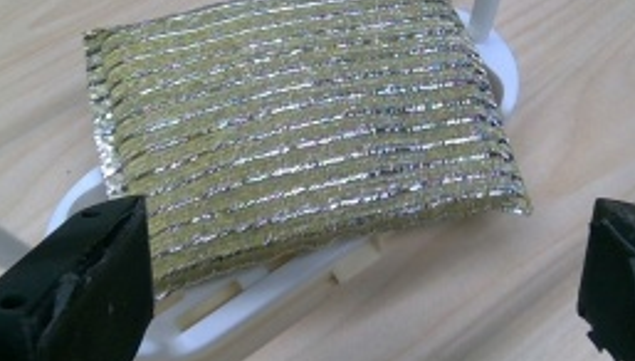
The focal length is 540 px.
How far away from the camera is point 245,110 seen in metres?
0.163

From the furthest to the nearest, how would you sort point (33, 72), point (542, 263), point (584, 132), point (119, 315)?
1. point (33, 72)
2. point (584, 132)
3. point (542, 263)
4. point (119, 315)

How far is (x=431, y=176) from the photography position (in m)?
0.156

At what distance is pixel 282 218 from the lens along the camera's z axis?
0.151 metres

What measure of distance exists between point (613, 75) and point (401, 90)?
10.1 centimetres

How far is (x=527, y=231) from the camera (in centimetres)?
18.3

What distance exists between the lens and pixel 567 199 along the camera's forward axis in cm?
18.8

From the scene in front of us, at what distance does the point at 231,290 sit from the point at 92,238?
3.44 inches

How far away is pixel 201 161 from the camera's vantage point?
6.18 inches

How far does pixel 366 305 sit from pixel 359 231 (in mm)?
33

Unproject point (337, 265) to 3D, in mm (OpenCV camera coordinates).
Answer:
(6, 27, 172)

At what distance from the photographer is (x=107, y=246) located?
0.081 meters

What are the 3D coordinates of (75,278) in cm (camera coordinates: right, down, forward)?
(-3.2, 1.3, 7.1)

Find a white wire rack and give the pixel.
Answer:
[203,330]

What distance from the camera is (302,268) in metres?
0.164

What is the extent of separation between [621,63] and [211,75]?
0.161 metres

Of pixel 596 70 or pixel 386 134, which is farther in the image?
pixel 596 70

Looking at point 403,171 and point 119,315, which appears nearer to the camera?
point 119,315
